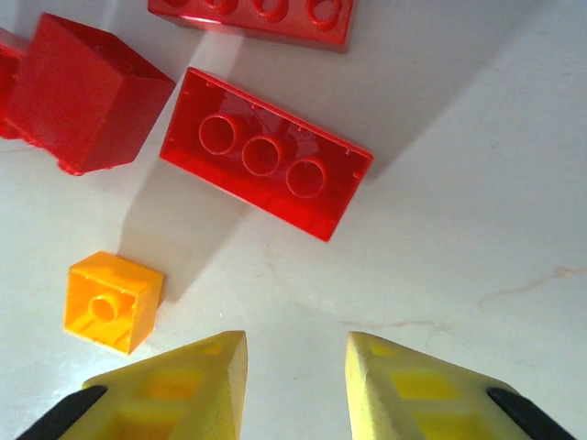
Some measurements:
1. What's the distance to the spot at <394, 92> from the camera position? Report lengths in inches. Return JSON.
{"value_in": 4.8}
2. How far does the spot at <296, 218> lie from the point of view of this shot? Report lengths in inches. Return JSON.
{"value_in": 4.7}
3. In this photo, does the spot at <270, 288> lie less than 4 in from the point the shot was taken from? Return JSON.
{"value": false}
